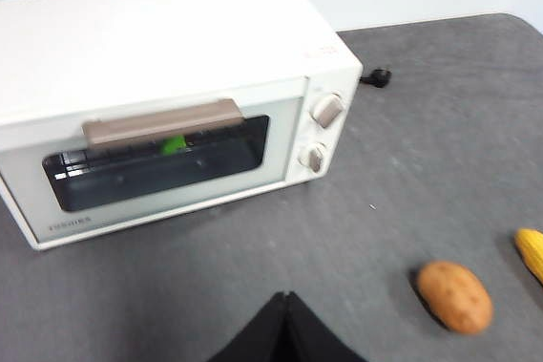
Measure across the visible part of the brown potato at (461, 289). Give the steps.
Physical size ~ 6.3 cm
Edges: (436, 315), (475, 276)
Apparent size = sqrt((475 - 436)**2 + (315 - 276)**2) = 55 px
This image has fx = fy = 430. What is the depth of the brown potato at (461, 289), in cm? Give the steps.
Distance = focal length * physical size / apparent size = 430 * 6.3 / 55 = 49.3 cm
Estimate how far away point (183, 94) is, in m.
0.389
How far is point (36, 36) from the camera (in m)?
0.408
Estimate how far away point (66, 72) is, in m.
0.384
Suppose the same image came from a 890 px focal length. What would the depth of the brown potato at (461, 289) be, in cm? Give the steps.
Distance = focal length * physical size / apparent size = 890 * 6.3 / 55 = 101.9 cm
